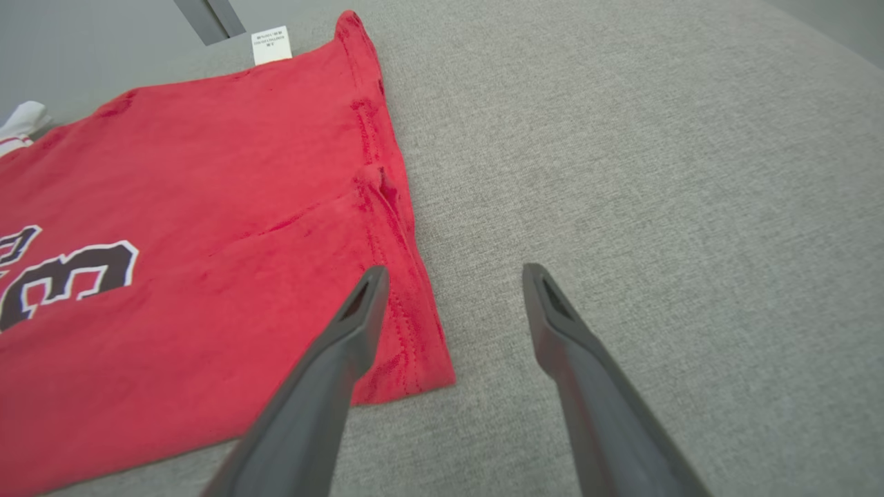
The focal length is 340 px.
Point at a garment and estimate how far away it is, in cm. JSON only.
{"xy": [207, 208], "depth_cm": 17.1}
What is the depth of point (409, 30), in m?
0.250
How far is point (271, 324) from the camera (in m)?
0.134
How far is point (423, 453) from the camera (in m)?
0.114
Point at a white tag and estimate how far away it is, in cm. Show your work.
Location: (271, 47)
Opposite edges: (252, 49), (289, 41)
Apparent span = √((289 − 252)² + (49 − 41)²) = 38 px
Actual span ≈ 2.7 cm
Distance from the camera = focal length × actual span ÷ apparent span = 340 × 2.7 ÷ 38 = 24.2 cm
